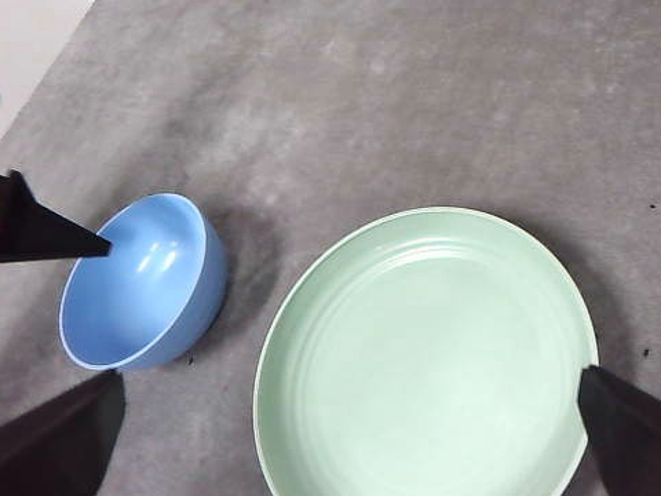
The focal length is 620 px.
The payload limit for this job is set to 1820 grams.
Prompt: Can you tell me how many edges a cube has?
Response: 12 edges

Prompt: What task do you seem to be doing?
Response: It looks like a dish-handling task, perhaps moving the blue bowl to the green plate, though the exact goal isn't clear.

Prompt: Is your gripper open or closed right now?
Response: My gripper looks open, with its dark fingers spread wide apart.

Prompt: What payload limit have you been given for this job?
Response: 1820 grams

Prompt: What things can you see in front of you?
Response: I can see a blue bowl, a pale green plate, a grey surface and some dark gripper-like parts at the edges.

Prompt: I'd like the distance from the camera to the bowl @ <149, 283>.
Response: ~50.5 cm.

